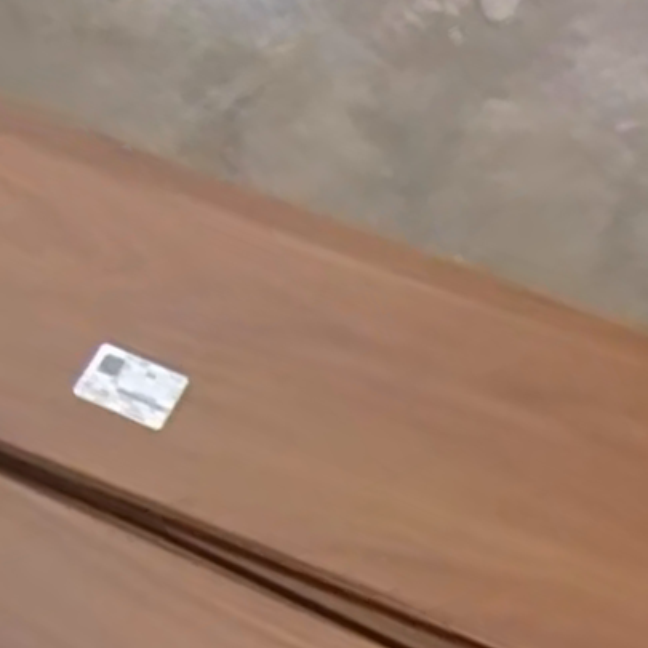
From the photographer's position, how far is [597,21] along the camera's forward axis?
1.187 meters

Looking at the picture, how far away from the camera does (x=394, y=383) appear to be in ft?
2.470

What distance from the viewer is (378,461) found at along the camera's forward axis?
72.0 centimetres

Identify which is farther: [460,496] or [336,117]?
[336,117]

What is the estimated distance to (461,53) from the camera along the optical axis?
119.1 centimetres

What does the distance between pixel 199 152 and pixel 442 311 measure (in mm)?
345

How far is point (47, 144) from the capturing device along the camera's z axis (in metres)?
0.837

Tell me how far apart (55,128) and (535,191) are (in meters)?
0.434

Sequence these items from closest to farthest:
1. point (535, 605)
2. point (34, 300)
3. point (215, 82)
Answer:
point (535, 605), point (34, 300), point (215, 82)

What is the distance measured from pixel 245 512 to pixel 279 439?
0.168 feet

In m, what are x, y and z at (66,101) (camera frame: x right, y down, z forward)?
(-0.221, -0.190, 1.034)

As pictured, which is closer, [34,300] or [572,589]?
[572,589]

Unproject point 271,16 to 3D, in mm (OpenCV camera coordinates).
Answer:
(-51, -295, 1163)

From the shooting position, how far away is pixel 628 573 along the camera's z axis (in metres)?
0.681

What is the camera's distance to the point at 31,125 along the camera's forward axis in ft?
2.833

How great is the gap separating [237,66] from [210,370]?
44.9cm

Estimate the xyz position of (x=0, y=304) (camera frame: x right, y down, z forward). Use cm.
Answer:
(-20.1, -1.2, 74.9)

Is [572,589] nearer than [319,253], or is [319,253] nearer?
[572,589]

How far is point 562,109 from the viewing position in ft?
3.720

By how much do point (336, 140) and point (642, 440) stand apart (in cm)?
45.4

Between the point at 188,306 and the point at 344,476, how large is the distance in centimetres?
14.9

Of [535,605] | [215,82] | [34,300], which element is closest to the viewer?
[535,605]

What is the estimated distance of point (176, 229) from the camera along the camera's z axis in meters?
0.791
